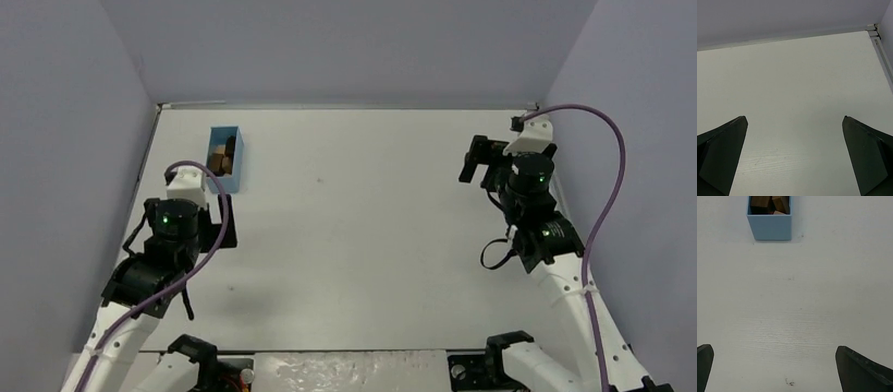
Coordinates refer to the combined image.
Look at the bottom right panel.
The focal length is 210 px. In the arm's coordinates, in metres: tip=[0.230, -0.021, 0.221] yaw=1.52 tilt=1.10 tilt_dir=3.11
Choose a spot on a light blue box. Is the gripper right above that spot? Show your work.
Light blue box: pixel (769, 227)
Going straight down, the gripper lands at: (783, 362)
Gap right in the image ≈ -0.026 m
Gap up in the image ≈ 0.230 m
Image right, in the arm's axes = (cos(yaw), sin(yaw)) = (cos(1.52), sin(1.52)) = (0.051, 0.999)
Image up, in the arm's axes = (-sin(yaw), cos(yaw)) = (-0.999, 0.051)
Move = gap right × image right + gap up × image up = -0.026 × (0.051, 0.999) + 0.230 × (-0.999, 0.051) = (-0.231, -0.014) m
Goal = tip + move = (0.230, -0.021) + (-0.231, -0.014) = (-0.001, -0.035) m
Length of the move = √((-0.231)² + (-0.014)²) = 0.231 m
Lined up (within 0.02 m)? 0.231 ≥ 0.02, so no
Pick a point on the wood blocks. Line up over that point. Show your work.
Wood blocks: pixel (769, 202)
Going straight down, the gripper lands at: (783, 362)
Gap right in the image ≈ -0.024 m
Gap up in the image ≈ 0.257 m
Image right, in the arm's axes = (cos(yaw), sin(yaw)) = (cos(1.52), sin(1.52)) = (0.051, 0.999)
Image up, in the arm's axes = (-sin(yaw), cos(yaw)) = (-0.999, 0.051)
Move = gap right × image right + gap up × image up = -0.024 × (0.051, 0.999) + 0.257 × (-0.999, 0.051) = (-0.258, -0.011) m
Goal = tip + move = (0.230, -0.021) + (-0.258, -0.011) = (-0.028, -0.032) m
Length of the move = √((-0.258)² + (-0.011)²) = 0.258 m
Lined up before the move (within 0.02 m)? 0.258 ≥ 0.02, so no
